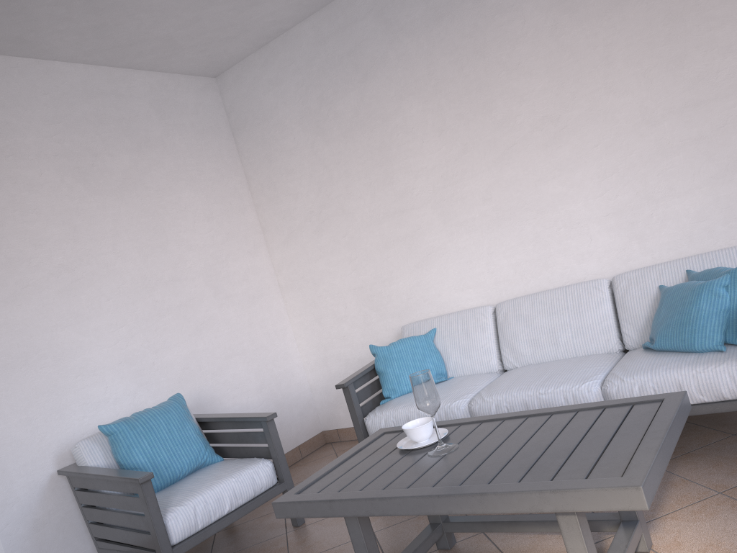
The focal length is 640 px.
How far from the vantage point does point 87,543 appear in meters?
3.29

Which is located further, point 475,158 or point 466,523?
point 475,158

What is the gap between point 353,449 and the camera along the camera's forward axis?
8.51 ft

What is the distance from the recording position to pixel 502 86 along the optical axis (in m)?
3.62

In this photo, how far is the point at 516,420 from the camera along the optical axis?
7.64 feet

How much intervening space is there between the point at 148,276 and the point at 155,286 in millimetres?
80

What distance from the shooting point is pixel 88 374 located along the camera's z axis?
351 centimetres

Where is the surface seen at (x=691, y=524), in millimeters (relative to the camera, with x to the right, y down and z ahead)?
(1100, 845, 2175)

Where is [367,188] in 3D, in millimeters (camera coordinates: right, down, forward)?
(-7, -587, 4249)

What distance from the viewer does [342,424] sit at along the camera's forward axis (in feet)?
15.5

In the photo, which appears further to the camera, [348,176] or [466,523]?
[348,176]

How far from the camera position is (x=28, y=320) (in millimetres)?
3325

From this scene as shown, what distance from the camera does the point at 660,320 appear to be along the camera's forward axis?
2911 millimetres

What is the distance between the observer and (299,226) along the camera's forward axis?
15.2 ft

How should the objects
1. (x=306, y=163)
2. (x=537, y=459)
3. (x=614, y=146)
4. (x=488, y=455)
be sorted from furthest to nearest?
1. (x=306, y=163)
2. (x=614, y=146)
3. (x=488, y=455)
4. (x=537, y=459)

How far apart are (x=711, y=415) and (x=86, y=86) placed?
156 inches

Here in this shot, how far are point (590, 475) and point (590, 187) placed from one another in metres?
2.14

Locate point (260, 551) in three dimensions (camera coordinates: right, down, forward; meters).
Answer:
(-0.52, 1.34, 3.10)

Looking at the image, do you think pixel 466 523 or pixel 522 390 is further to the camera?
pixel 522 390

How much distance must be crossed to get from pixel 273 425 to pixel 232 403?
103 centimetres

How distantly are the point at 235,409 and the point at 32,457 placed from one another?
1327 millimetres

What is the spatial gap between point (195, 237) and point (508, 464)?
9.84 ft

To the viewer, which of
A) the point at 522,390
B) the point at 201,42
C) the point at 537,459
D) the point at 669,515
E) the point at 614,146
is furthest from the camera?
the point at 201,42
